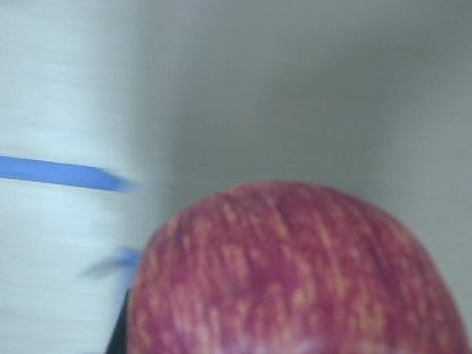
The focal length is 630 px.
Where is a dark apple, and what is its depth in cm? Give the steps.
Position in the image: (295, 318)
Edge pixels: (129, 312), (457, 312)
Span in pixels = 457 − 129 = 328 px
Real span ≈ 6.3 cm
Depth = focal length × real span / span in pixels = 630 × 6.3 / 328 = 12.1 cm
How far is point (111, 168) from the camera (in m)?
0.279
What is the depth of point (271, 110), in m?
0.268
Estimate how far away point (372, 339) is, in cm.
11.0
